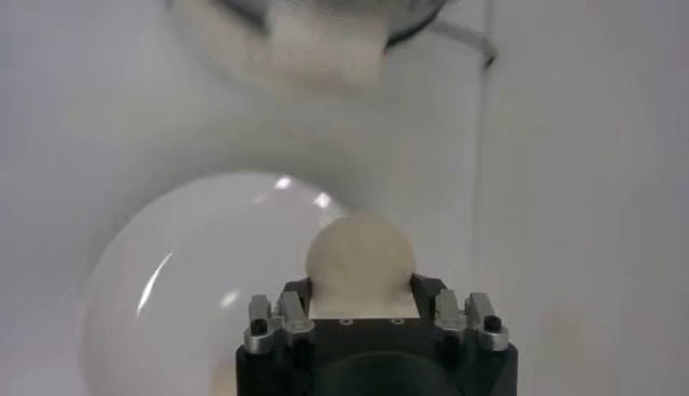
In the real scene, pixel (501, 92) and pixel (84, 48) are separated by 51.6 cm, point to point.
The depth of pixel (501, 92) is 51.9 cm.
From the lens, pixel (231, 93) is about 39.9 cm away.
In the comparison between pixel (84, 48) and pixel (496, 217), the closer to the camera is pixel (84, 48).
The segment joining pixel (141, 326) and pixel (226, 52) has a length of 28.5 cm.
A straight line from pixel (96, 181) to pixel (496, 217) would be 48.7 cm long.
